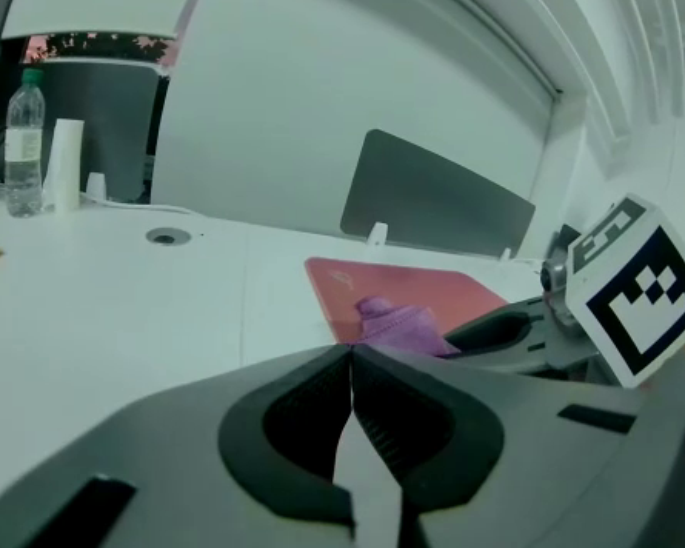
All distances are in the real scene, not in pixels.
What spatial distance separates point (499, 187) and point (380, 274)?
0.54 meters

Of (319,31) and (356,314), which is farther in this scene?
(319,31)

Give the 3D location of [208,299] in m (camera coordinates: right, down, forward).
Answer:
(-0.136, 0.029, 0.222)

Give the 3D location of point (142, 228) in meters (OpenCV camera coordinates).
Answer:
(-0.308, -0.058, 0.290)

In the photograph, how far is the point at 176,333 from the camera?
0.17 meters

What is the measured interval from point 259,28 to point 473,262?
3.076 ft

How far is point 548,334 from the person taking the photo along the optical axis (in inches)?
4.51

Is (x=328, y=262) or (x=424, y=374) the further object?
(x=328, y=262)

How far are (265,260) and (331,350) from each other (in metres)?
0.25

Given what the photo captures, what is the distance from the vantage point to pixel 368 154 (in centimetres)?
42.8

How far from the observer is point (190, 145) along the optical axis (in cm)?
51.6

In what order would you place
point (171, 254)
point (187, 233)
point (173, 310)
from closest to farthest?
1. point (173, 310)
2. point (171, 254)
3. point (187, 233)

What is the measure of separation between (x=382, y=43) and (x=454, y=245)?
692mm

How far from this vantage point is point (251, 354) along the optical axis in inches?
7.19

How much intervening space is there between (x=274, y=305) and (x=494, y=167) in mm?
1151

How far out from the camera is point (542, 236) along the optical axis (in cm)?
104.0

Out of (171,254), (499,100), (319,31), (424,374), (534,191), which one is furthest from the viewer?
(534,191)

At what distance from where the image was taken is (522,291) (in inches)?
20.35

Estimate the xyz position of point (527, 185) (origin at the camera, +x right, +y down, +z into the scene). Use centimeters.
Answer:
(105.0, -46.3, 103.8)

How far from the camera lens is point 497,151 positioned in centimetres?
86.1

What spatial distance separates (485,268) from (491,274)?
45 mm

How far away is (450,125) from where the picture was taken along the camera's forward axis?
0.73 meters
